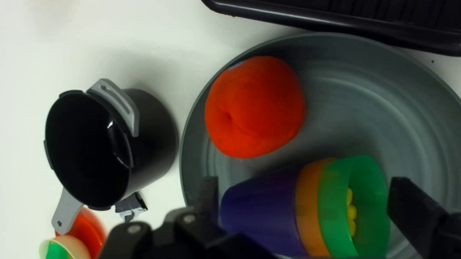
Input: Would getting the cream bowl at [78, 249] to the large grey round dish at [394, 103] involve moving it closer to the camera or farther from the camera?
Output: Closer
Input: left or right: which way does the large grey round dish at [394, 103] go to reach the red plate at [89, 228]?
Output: Left
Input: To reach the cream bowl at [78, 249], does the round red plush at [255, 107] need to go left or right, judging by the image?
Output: Left
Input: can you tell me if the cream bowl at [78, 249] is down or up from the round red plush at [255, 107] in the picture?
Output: Down
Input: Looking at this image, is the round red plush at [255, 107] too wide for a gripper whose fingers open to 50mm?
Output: Yes
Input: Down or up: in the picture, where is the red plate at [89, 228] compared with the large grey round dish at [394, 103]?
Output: Down
